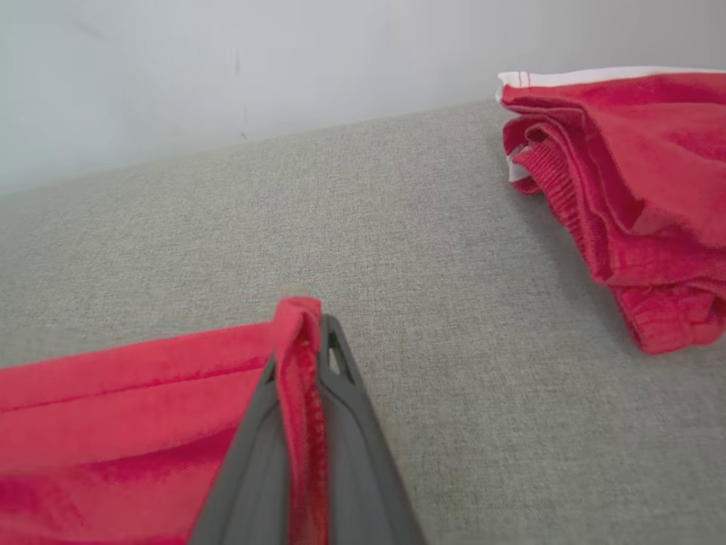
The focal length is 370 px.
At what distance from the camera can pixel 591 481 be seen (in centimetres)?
14.0

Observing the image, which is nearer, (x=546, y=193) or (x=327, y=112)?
(x=546, y=193)

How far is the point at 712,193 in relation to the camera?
0.14 metres

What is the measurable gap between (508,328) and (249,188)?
0.622ft

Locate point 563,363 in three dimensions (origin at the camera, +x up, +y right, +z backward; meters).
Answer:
(-0.038, 0.082, -0.164)

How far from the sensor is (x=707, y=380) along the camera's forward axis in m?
0.16

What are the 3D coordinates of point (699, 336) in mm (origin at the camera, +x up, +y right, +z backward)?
(-24, 124, -150)

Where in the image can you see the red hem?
[294, 334]

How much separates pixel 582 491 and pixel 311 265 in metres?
0.15

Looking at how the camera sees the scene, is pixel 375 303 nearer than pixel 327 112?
Yes

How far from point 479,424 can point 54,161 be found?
0.67 metres

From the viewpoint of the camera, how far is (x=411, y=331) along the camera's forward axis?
17.7 cm

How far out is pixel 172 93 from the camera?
0.44 meters

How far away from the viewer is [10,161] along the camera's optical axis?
20.00 inches

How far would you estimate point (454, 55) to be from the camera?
0.43m

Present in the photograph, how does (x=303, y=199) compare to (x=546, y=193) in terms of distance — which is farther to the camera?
(x=303, y=199)

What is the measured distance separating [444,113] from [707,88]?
0.14 metres

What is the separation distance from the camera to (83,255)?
0.24 metres
